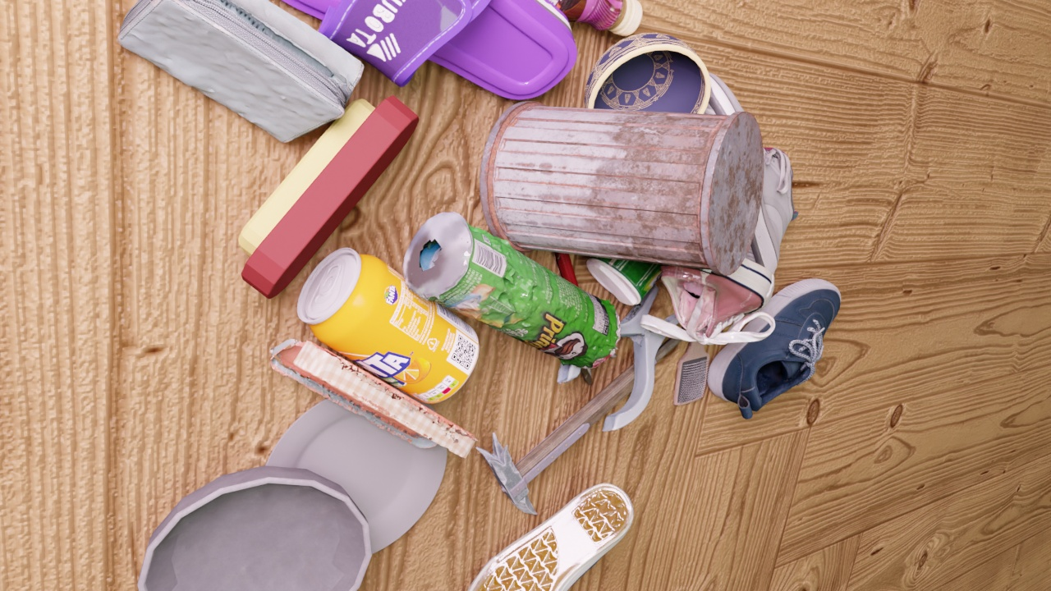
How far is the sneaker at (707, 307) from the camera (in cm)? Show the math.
Edges: (641, 321), (774, 318)
Actual size across the view ≈ 13.3 cm
Apparent size = √((774 − 641)² + (321 − 318)²) = 133 px
Focal length ≈ 750 px
Distance from the camera = focal length × actual size / apparent size = 750 × 13.3 / 133 = 75.0 cm
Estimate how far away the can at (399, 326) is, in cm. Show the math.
Edges: (312, 272), (463, 384)
Actual size across the view ≈ 15.5 cm
Apparent size = √((463 − 312)² + (384 − 272)²) = 188 px
Distance from the camera = focal length × actual size / apparent size = 750 × 15.5 / 188 = 61.8 cm
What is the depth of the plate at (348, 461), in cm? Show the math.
Edges: (302, 414), (423, 513)
Actual size across the view ≈ 14.2 cm
Apparent size = √((423 − 302)² + (513 − 414)²) = 156 px
Distance from the camera = focal length × actual size / apparent size = 750 × 14.2 / 156 = 68.3 cm
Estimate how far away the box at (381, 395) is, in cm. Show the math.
Edges: (278, 345), (468, 453)
Actual size across the view ≈ 18.2 cm
Apparent size = √((468 − 278)² + (453 − 345)²) = 219 px
Distance from the camera = focal length × actual size / apparent size = 750 × 18.2 / 219 = 62.3 cm
